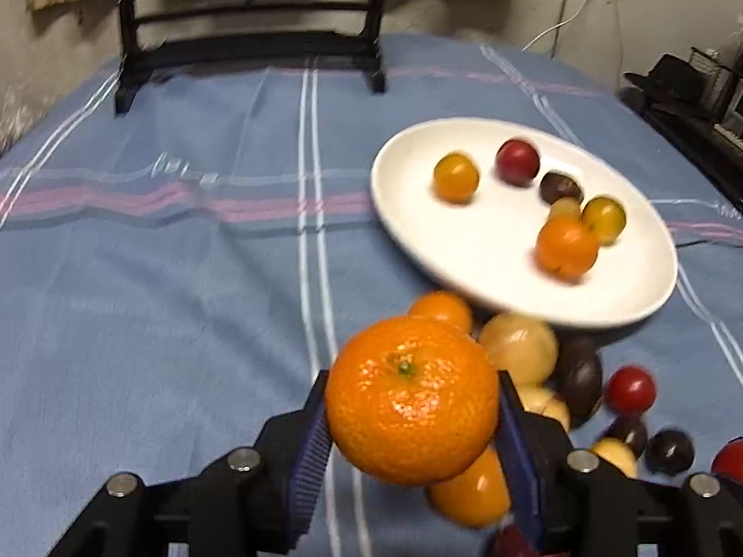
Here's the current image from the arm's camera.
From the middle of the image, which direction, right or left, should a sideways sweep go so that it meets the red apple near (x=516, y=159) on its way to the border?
right

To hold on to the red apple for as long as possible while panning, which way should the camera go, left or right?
right

